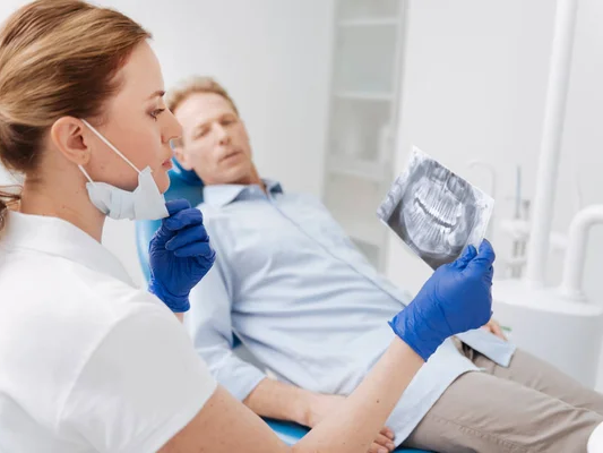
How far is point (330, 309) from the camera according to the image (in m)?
1.43

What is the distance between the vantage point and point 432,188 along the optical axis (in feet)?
3.65

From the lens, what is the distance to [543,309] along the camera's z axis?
1630mm

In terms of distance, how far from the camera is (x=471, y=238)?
1.04 meters

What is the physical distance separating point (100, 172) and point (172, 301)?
0.38 m

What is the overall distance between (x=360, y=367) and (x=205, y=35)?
1.79m

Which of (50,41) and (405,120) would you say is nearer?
(50,41)

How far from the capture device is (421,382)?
1.23 metres

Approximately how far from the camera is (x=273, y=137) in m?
2.98

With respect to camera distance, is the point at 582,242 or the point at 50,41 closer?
the point at 50,41

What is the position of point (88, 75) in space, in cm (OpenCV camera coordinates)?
(-26, -19, 79)

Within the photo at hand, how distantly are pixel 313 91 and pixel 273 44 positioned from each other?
12.4 inches

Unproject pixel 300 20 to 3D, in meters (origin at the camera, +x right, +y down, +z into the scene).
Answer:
(-0.01, -0.95, 2.96)

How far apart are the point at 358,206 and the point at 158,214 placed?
2270mm

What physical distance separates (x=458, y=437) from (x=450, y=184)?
0.46 m

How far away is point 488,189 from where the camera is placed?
7.43 ft

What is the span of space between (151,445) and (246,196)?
103cm

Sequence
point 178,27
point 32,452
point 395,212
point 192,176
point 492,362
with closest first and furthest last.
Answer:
point 32,452, point 395,212, point 492,362, point 192,176, point 178,27

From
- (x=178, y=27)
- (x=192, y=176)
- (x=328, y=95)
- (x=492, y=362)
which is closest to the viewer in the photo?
(x=492, y=362)

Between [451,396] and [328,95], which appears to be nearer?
[451,396]

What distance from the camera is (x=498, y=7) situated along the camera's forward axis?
2254mm

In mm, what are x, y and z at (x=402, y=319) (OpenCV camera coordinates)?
(150, 139, 956)

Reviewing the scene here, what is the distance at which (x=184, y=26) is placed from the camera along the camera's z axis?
2555mm
